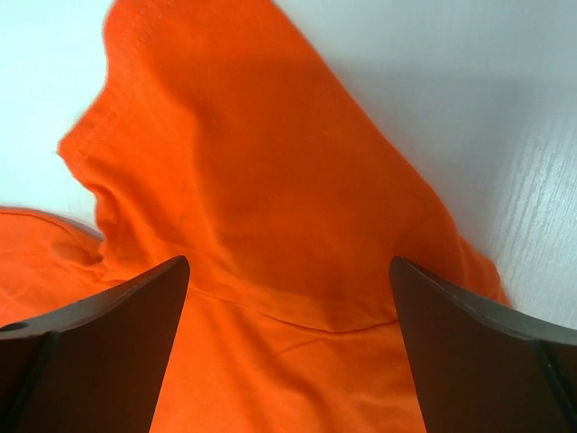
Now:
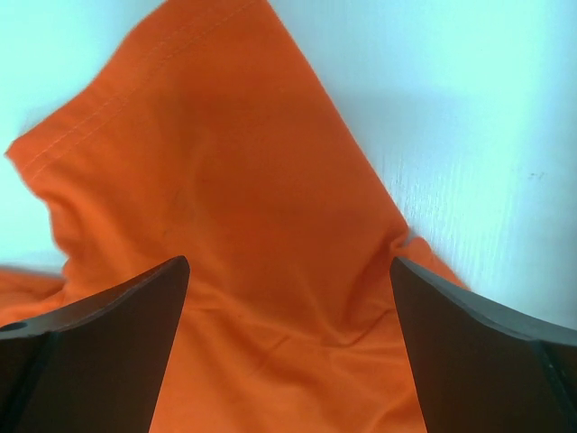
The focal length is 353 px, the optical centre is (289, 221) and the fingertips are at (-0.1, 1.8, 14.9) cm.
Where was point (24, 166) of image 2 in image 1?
[70, 162]
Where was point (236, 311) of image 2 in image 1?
[249, 304]
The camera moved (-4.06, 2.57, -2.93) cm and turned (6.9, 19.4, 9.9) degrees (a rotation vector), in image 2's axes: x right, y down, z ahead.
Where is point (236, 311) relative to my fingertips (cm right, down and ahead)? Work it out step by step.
In image 1: (249, 304)
Lens distortion: small
Corrected for the turn = (249, 304) rotated by (-6.9, -19.4, -9.9) degrees = (136, 379)
Shift in x = 136 - 236 = -100 px
Pixels from centre = 136 - 289 = -153 px
Depth = (focal length · move right - pixels from centre · move ahead) / shift = (353 · (-4.06) - (-153) · (-2.93)) / (-100) = (-1433.18 - 448.29) / (-100) = -1881.47 / (-100) = 18.8 cm
Right of the camera = (x - centre x) · depth / focal length = (236 - 289) · 18.8 / 353 = -2.8 cm
Down from the camera = (y - centre y) · depth / focal length = (311 - 221) · 18.8 / 353 = 4.8 cm
From the fingertips = (right, down, depth) - fingertips = (-2.8, 4.8, 18.8) - (-0.1, 1.8, 14.9) = (-2.7, 3.0, 3.9) cm
Between the fingers? no
